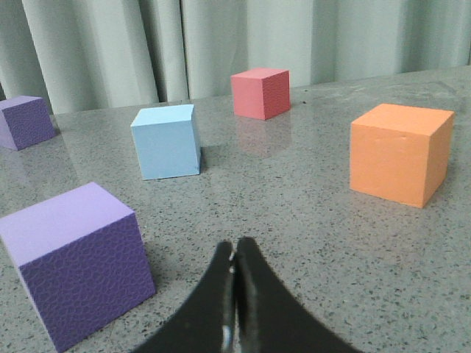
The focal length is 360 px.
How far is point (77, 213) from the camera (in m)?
0.210
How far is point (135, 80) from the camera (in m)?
0.661
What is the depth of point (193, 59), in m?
0.656
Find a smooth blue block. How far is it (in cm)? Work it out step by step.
Location: (167, 140)
Opposite edges: (134, 146), (198, 138)
Size in the image = √((198 − 134)² + (146 − 138)²) = 64 px
Physical size ≈ 6.4 cm
Depth = focal length × physical size / size in the image = 360 × 6.4 / 64 = 36.0 cm
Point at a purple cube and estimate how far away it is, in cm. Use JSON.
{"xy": [77, 259], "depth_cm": 18.9}
